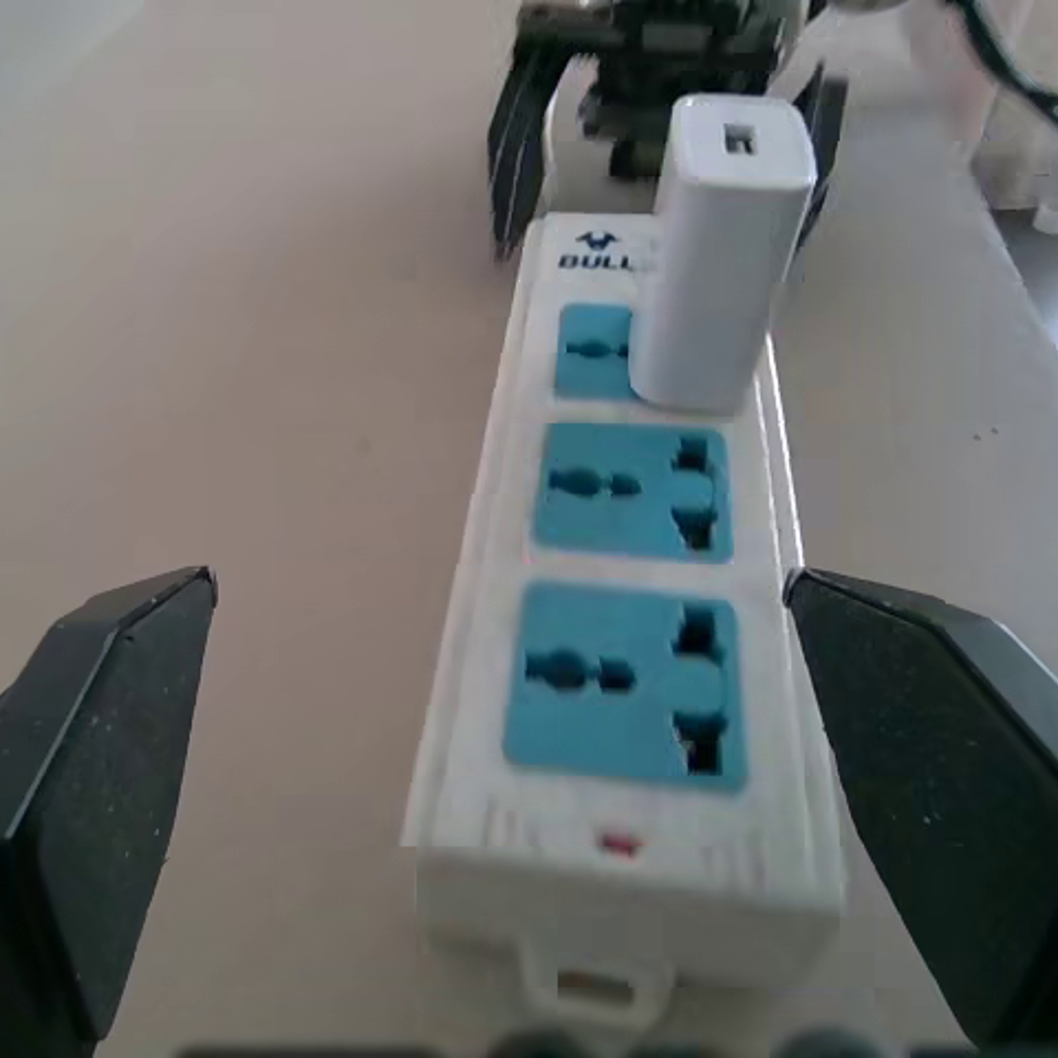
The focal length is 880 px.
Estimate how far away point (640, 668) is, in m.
0.124
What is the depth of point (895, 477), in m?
0.196
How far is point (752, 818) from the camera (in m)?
0.108
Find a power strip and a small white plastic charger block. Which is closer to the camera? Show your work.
Power strip: pixel (624, 810), depth ≈ 11.0 cm
Small white plastic charger block: pixel (737, 166), depth ≈ 13.9 cm
Comparison: 11.0 < 13.9
Closer to the camera: power strip
